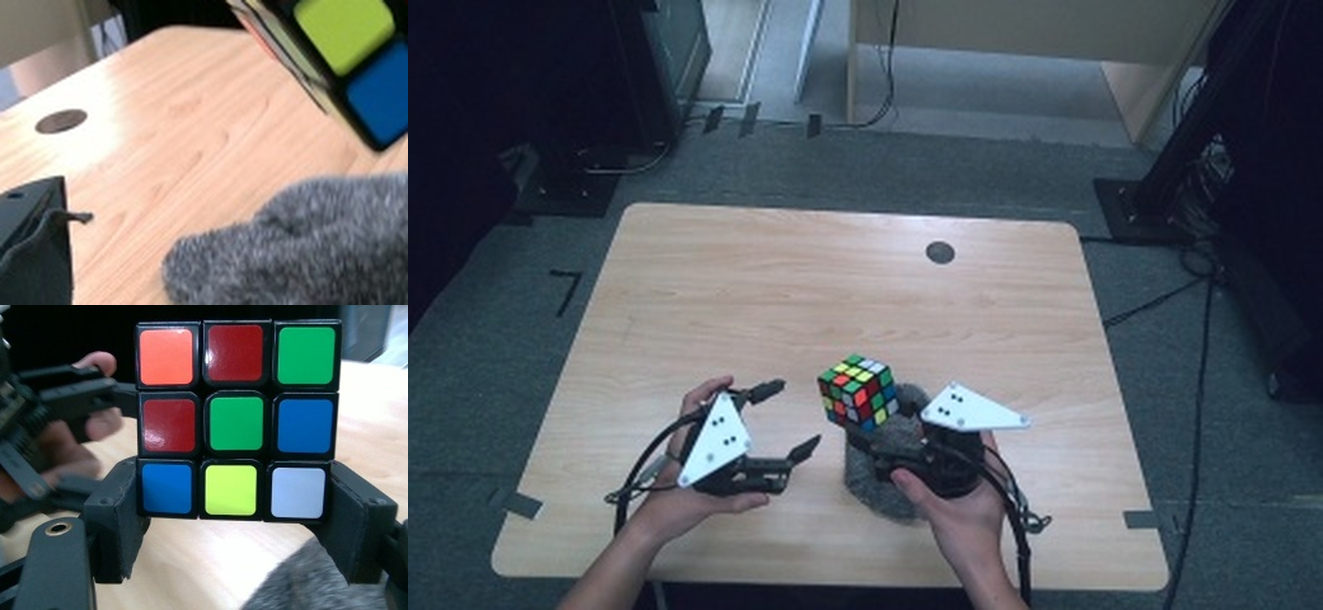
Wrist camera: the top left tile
Q1. Point (277, 258) is how far from the cube @ (366, 6)?
(1) 20.8 centimetres (2) 14.5 centimetres
A1. 2

Q2. distance from camera to the cube @ (366, 6)?
(1) 10.4 centimetres (2) 18.4 centimetres (3) 32.5 centimetres
A2. 1

Q3. How much is the distance from point (110, 80) to the furry cloth @ (337, 278)?
(1) 41.5 centimetres (2) 10.4 centimetres (3) 20.7 centimetres
A3. 1

